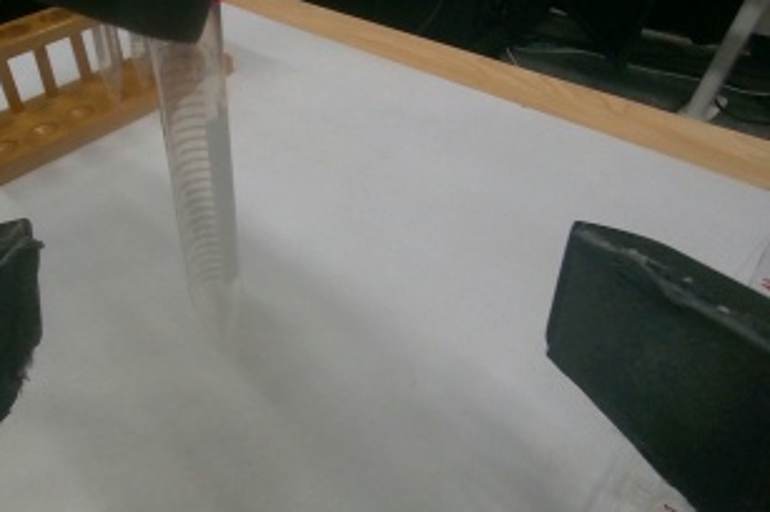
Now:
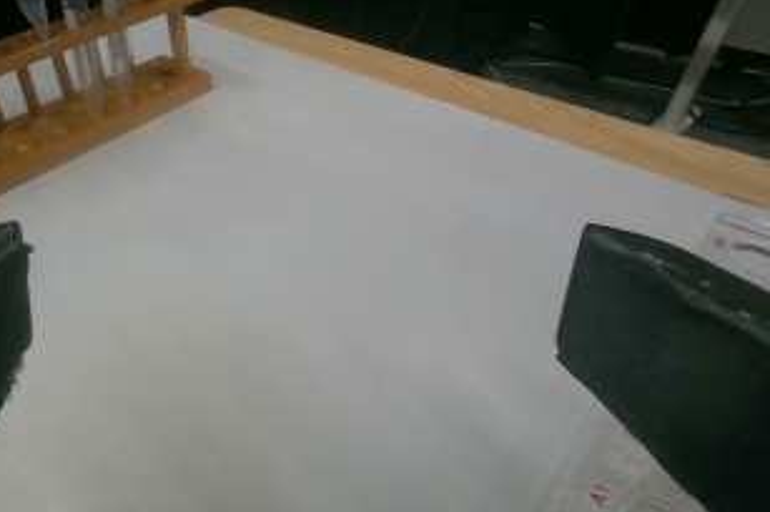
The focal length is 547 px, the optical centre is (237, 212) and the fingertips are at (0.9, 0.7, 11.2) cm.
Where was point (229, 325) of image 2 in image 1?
[251, 317]
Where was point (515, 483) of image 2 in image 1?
[554, 490]
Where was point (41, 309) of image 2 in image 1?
[57, 300]
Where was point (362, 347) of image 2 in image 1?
[390, 343]
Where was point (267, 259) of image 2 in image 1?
[290, 249]
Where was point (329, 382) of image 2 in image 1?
[357, 379]
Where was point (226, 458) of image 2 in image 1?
[250, 456]
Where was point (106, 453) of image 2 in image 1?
[127, 446]
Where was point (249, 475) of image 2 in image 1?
[274, 475]
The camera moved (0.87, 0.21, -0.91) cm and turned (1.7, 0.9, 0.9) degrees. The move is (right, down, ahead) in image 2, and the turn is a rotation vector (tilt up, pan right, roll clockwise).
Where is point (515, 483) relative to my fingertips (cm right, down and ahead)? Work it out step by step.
In image 1: (554, 490)
Lens distortion: small
With the camera's turn undone = (554, 490) rotated by (-1.7, -0.9, -0.9) degrees = (552, 503)
Disparity in x = 552 − 515 = 37 px
Pixels from centre = 552 − 237 = 315 px
Depth = (focal length × move right − pixels from centre × move ahead) ÷ disparity = (547 × 0.87 − 315 × (-0.91)) ÷ 37 = (475.89 − (-286.65)) ÷ 37 = 762.54 ÷ 37 = 20.6 cm
Right of the camera ≈ 10.6 cm
Down from the camera ≈ 10.3 cm
From the fingertips = (right, down, depth) − fingertips = (10.6, 10.3, 20.6) − (0.9, 0.7, 11.2) = (9.7, 9.6, 9.4) cm
If I closed now, would that point be between the fingertips? no
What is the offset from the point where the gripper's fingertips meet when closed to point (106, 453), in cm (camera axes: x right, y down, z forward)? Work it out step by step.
In image 1: (127, 446)
Lens distortion: small
With the camera's turn undone = (127, 446) rotated by (-1.7, -0.9, -0.9) degrees = (120, 468)
Disparity in y = 468 − 453 = 15 px
Pixels from centre = 468 − 212 = 256 px
Depth = (focal length × move down − pixels from centre × move ahead) ÷ disparity = (547 × 0.21 − 256 × (-0.91)) ÷ 15 = (114.87 − (-232.96)) ÷ 15 = 347.83 ÷ 15 = 23.2 cm
Right of the camera = (x − centre x) × depth ÷ focal length = (106 − 237) × 23.2 ÷ 547 = -5.6 cm
Down from the camera = (y − centre y) × depth ÷ focal length = (453 − 212) × 23.2 ÷ 547 = 10.2 cm
From the fingertips = (right, down, depth) − fingertips = (-5.6, 10.2, 23.2) − (0.9, 0.7, 11.2) = (-6.5, 9.5, 12.0) cm
If I closed now, would that point be between the fingertips? no
